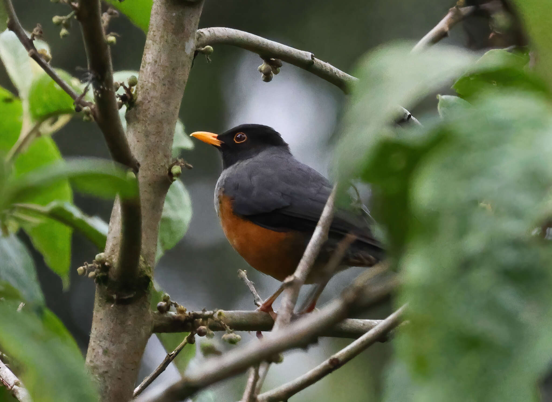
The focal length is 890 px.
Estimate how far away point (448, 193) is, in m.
0.38
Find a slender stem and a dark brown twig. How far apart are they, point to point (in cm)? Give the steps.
Slender stem: pixel (250, 323), depth ~ 67.5 cm
Dark brown twig: pixel (163, 365), depth ~ 67.2 cm
Offset across the image ~ 7.2 cm
Depth offset = 67.5 - 67.2 = 0.3 cm
Distance = sqrt(offset across the image**2 + depth offset**2) = sqrt(7.2**2 + 0.3**2) = 7.2 cm
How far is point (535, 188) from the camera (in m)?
0.37
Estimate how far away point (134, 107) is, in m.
0.64
